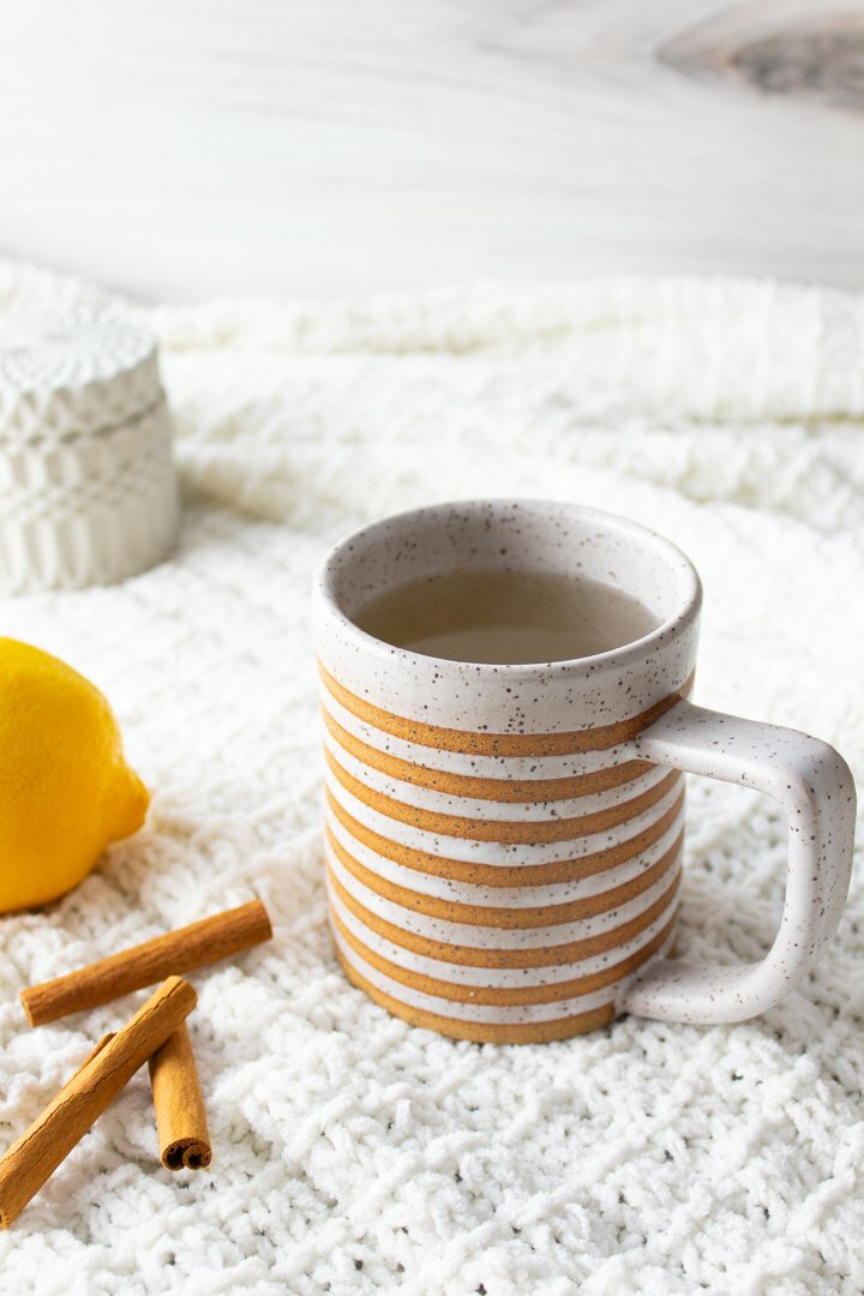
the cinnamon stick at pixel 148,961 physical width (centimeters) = 1.0
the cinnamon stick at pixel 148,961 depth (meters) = 0.514
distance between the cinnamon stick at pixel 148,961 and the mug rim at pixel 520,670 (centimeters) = 14.1
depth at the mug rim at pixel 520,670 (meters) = 0.438
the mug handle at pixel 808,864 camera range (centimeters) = 43.9
